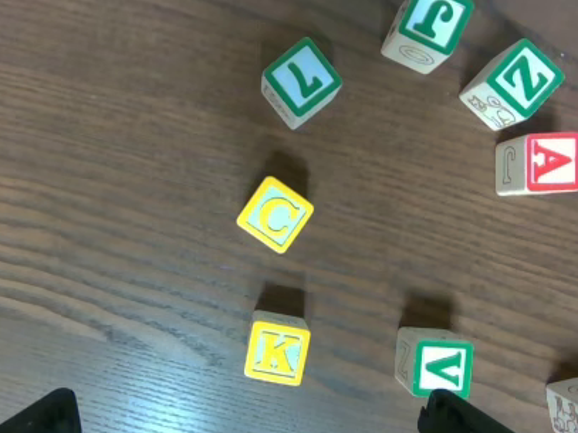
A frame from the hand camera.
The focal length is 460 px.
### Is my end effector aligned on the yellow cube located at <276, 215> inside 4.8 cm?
Yep.

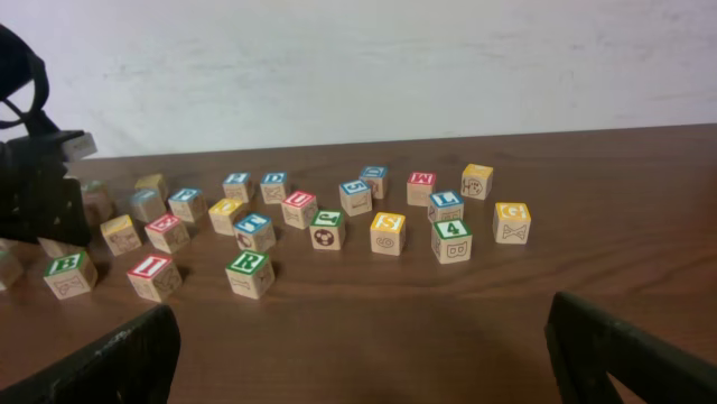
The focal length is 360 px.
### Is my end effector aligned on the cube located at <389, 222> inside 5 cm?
Nope.

